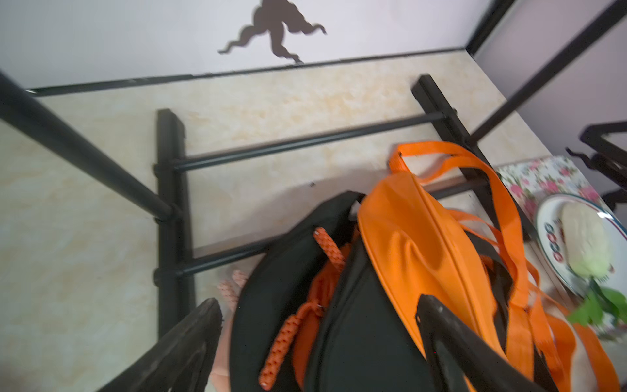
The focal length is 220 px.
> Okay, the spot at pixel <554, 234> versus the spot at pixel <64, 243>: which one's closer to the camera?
the spot at pixel <64, 243>
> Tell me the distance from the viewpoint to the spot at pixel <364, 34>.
around 567mm
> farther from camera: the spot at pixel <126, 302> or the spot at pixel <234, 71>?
the spot at pixel <234, 71>
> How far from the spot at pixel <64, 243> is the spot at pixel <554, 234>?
around 814mm
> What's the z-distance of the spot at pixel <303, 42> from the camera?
around 533mm
